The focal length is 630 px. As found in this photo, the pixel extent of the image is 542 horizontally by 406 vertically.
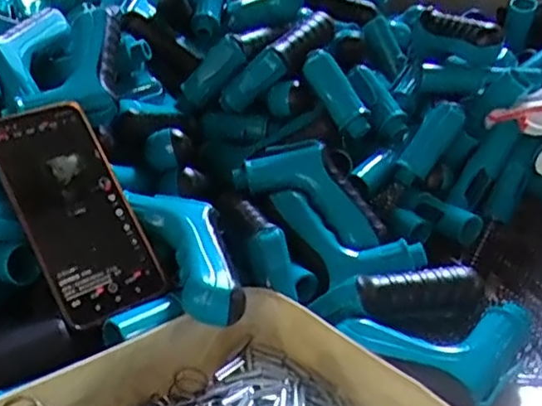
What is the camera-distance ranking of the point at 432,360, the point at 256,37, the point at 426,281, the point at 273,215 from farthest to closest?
the point at 256,37
the point at 273,215
the point at 426,281
the point at 432,360

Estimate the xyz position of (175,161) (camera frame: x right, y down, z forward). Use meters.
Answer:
(-0.083, -0.036, 0.543)

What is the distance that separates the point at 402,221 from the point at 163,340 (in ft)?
0.829

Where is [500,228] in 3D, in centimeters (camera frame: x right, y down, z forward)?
(20.4, 2.2, 56.9)

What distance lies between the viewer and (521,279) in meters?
0.541

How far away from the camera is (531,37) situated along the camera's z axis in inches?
29.70

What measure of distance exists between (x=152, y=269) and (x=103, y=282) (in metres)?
0.037

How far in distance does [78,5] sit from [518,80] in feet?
1.570

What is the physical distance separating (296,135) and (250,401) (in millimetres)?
267

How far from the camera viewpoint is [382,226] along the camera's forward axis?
21.09 inches

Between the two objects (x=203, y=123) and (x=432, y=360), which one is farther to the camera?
(x=203, y=123)

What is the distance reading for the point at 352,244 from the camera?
0.529 m

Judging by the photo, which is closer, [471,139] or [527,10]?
[471,139]

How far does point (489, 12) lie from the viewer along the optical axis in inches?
29.48

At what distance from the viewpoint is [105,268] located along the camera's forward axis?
0.436 meters

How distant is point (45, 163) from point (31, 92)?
0.090 m

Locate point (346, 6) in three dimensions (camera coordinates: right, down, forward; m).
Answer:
(0.086, -0.225, 0.723)

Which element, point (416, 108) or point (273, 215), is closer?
point (273, 215)

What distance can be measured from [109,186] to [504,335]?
30.1cm

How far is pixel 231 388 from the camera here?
1.439 feet

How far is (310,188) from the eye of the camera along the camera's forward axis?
54.3cm

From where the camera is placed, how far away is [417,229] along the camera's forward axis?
57.0 cm

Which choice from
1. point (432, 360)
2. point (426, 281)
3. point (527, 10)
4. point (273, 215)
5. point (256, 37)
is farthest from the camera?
point (527, 10)
